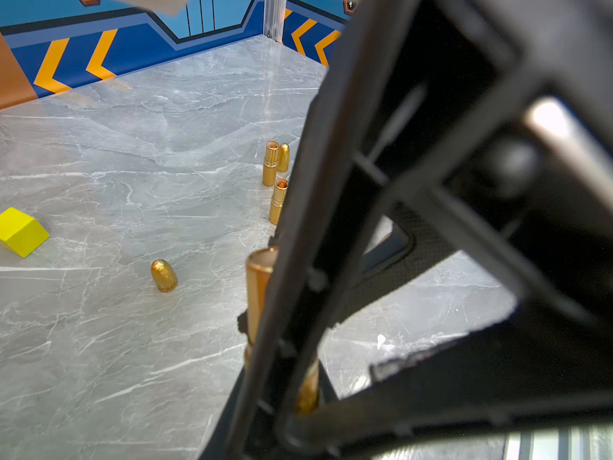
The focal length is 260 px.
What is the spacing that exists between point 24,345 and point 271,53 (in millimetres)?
663

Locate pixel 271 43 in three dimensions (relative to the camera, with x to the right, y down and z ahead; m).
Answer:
(-0.092, -0.451, 0.650)

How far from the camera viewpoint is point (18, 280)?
8.69 inches

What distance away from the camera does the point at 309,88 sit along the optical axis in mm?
544

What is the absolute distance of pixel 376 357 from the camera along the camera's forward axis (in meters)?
0.26

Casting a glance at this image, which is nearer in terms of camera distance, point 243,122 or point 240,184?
point 240,184

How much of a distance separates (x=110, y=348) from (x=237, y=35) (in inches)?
28.81

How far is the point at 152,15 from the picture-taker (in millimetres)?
473

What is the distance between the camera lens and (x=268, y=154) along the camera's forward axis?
322 mm

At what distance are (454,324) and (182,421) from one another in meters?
0.28

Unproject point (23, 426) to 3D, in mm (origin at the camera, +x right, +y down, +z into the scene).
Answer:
(-205, 133, 171)

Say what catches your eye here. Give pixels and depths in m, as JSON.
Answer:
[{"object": "lone cap", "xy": [163, 276], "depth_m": 0.229}]

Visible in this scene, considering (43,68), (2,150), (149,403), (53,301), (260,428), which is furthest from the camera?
(43,68)

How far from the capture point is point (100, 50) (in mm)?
432

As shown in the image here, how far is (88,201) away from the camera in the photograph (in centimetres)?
28.3

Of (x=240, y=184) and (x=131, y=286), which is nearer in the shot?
(x=131, y=286)

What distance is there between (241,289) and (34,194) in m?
0.27

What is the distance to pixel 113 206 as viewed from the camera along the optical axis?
28.7 cm
